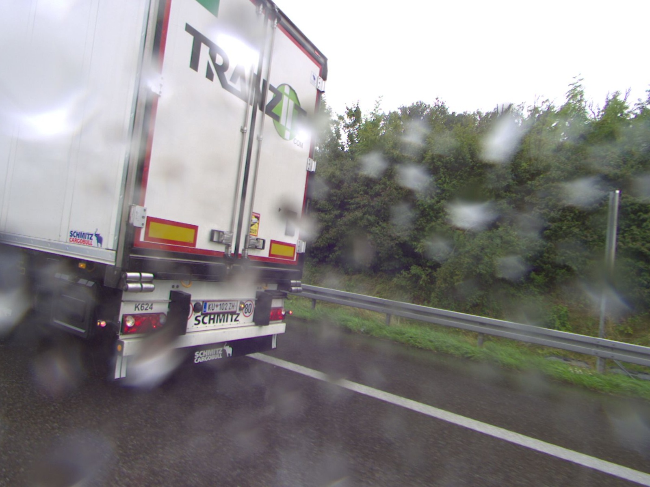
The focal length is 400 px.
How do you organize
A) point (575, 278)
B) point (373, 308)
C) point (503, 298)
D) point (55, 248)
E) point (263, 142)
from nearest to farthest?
1. point (55, 248)
2. point (263, 142)
3. point (373, 308)
4. point (575, 278)
5. point (503, 298)

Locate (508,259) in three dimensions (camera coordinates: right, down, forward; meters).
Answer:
(5.18, 0.45, 11.52)

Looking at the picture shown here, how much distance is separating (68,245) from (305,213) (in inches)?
105

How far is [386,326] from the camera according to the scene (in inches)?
354

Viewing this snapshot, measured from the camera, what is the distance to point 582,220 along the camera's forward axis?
11.2m

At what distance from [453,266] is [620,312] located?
14.2ft

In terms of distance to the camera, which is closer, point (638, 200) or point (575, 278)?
point (638, 200)

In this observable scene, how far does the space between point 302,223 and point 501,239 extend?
28.6 feet

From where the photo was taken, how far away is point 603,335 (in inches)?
340

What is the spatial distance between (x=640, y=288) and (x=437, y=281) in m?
4.90

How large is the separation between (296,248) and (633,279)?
9709 millimetres

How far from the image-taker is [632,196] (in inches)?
453

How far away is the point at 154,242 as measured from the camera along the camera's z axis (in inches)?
130

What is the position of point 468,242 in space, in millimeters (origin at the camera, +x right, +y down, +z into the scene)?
(4011, -29, 11388)

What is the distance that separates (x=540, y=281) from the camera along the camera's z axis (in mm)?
11481

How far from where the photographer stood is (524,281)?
11837mm

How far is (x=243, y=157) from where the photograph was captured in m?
4.15

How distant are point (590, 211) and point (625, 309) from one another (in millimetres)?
2613

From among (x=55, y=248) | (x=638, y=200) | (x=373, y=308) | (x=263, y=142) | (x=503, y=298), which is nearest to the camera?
(x=55, y=248)

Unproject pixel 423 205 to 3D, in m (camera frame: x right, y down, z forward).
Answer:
(3.01, -1.10, 12.38)

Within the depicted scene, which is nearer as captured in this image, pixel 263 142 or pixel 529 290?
pixel 263 142

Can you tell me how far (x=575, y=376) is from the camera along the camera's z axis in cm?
694

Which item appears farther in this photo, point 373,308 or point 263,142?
point 373,308
